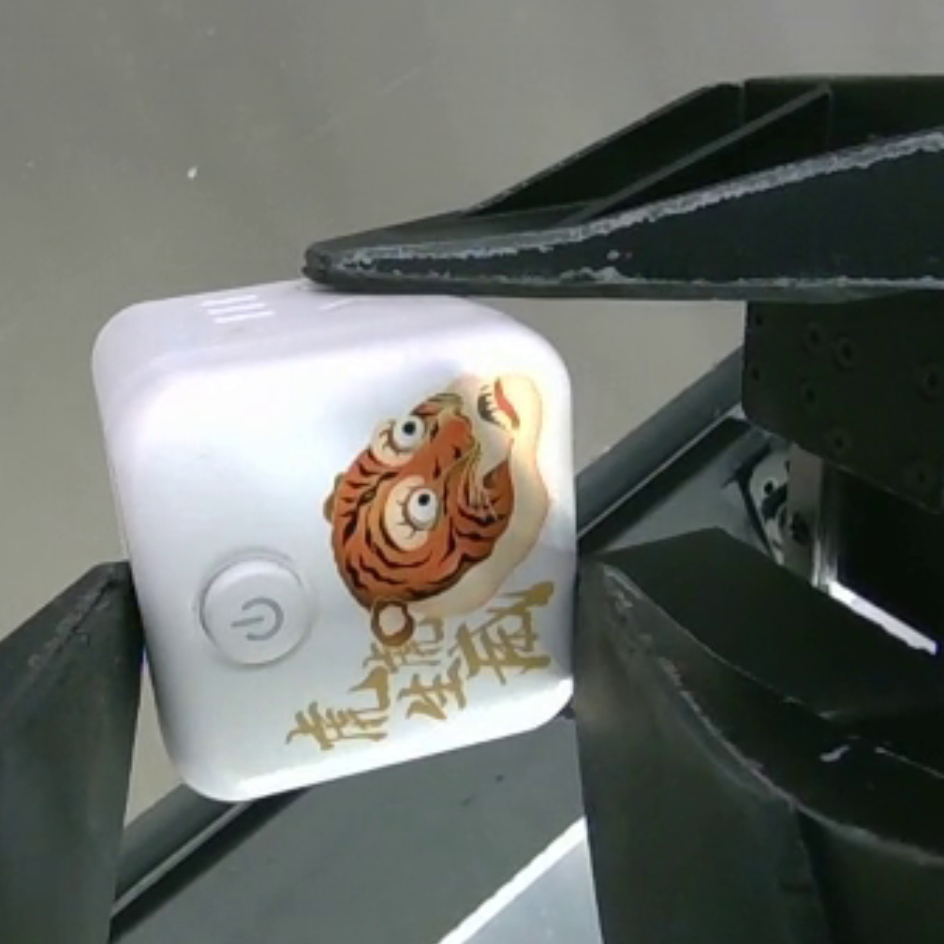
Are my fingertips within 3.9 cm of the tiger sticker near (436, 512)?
Yes.
